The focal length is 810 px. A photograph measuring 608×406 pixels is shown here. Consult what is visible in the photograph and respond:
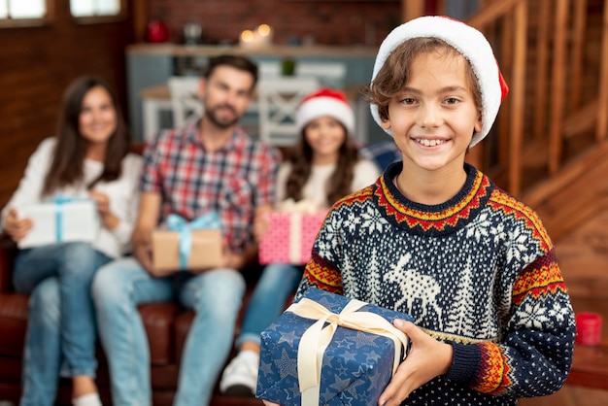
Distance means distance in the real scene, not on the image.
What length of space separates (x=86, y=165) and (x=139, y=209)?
0.27 meters

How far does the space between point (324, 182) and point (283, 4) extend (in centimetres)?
501

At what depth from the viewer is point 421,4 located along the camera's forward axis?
3969 millimetres

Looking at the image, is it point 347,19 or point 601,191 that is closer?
point 601,191

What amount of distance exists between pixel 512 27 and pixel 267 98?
1.80 meters

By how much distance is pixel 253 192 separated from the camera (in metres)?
2.92

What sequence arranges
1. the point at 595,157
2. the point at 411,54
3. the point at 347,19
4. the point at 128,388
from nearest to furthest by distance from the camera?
1. the point at 411,54
2. the point at 128,388
3. the point at 595,157
4. the point at 347,19

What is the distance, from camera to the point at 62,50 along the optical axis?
638 cm

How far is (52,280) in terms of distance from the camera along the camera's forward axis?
2.71 meters

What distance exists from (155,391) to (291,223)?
0.71m

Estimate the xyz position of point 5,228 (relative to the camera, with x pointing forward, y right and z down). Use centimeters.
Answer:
(279, -103, 9)

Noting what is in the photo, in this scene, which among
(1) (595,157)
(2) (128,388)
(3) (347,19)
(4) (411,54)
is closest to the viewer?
(4) (411,54)

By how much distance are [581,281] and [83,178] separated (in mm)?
2268

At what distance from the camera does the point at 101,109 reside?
2965 millimetres

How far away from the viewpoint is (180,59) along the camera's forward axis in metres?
7.25

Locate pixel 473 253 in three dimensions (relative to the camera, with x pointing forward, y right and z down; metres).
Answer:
(1.18, 0.25, 0.07)

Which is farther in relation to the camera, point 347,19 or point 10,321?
point 347,19

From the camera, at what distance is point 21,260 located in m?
2.79

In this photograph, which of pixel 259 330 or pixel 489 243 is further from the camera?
pixel 259 330

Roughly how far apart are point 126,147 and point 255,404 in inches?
43.4

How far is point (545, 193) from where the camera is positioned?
3617mm

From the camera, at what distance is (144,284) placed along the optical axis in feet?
8.87

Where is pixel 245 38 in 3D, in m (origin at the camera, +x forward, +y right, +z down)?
(7.39, -0.54, -1.50)
